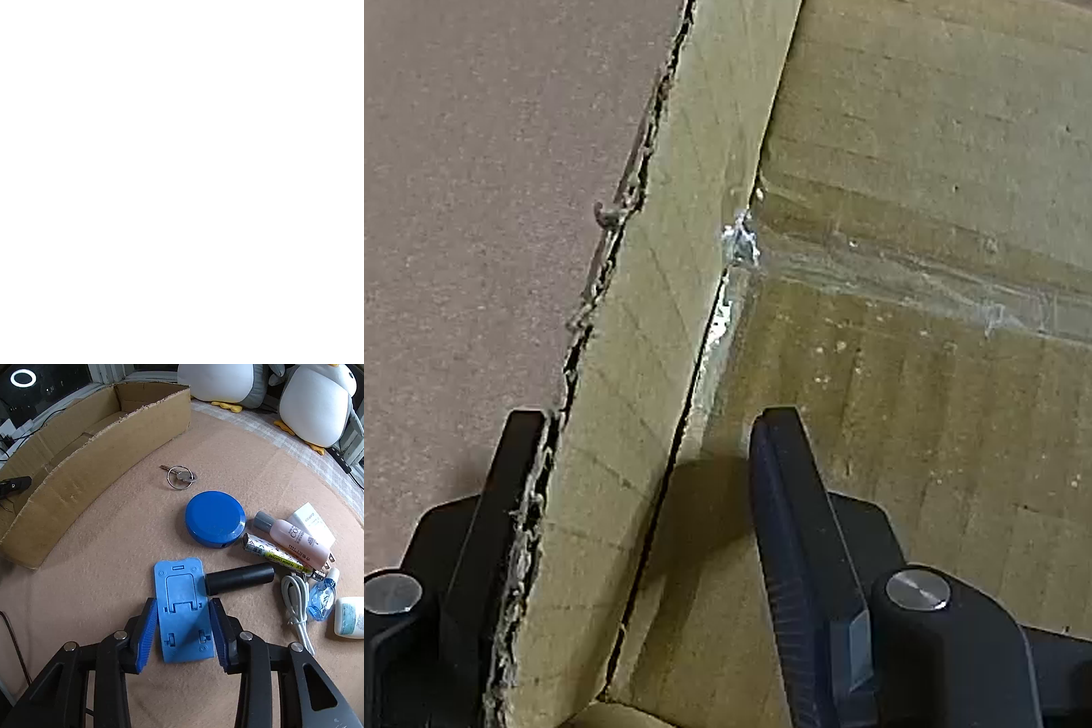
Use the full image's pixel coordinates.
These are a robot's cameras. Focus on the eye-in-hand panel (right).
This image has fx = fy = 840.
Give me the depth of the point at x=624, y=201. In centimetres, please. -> Estimated at 8.3 cm.
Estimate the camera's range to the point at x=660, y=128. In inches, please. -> The depth is 3.4 in.
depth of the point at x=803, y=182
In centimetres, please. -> About 15.0 cm.
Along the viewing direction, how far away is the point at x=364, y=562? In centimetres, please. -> Depth: 13.4 cm.
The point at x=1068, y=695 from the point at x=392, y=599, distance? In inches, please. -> I'd say 2.7 in.
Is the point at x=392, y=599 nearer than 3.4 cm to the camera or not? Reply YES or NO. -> NO.
